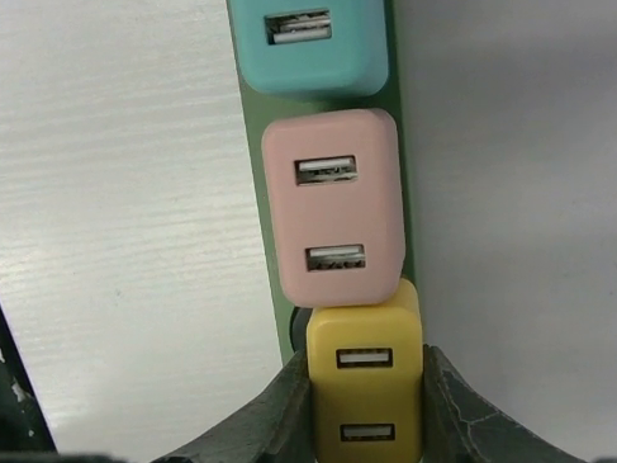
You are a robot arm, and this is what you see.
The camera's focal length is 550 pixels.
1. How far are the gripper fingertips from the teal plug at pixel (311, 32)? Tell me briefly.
Straight-line range from the fingertips to the teal plug at pixel (311, 32): 0.08 m.
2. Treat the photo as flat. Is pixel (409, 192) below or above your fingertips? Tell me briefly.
In the photo, pixel (409, 192) is above the fingertips.
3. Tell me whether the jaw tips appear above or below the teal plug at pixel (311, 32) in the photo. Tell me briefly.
In the photo, the jaw tips are below the teal plug at pixel (311, 32).
